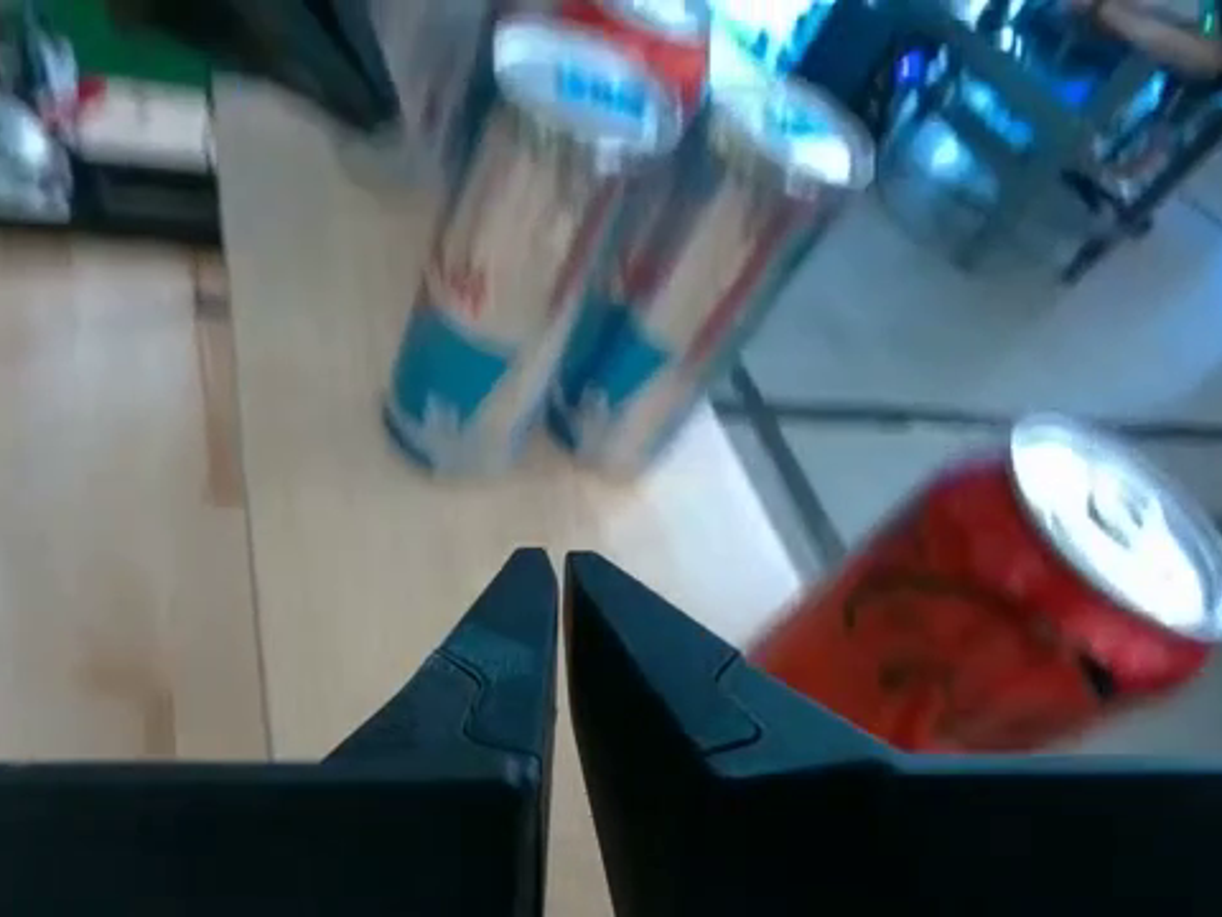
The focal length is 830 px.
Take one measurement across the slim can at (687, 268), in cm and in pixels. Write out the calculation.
Actual span ≈ 14.2 cm
Edge pixels: (558, 438), (821, 95)
Span in pixels = √((821 − 558)² + (438 − 95)²) = 432 px
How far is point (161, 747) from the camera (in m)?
0.34
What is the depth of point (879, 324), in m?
2.47
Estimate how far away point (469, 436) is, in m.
0.27
